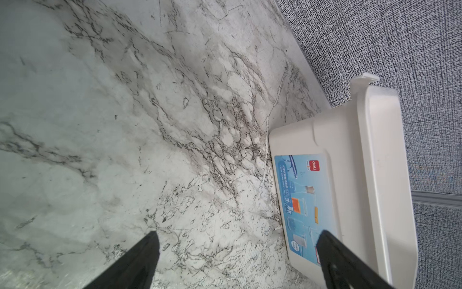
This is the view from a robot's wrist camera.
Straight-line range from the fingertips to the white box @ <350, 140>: 7.3 inches.
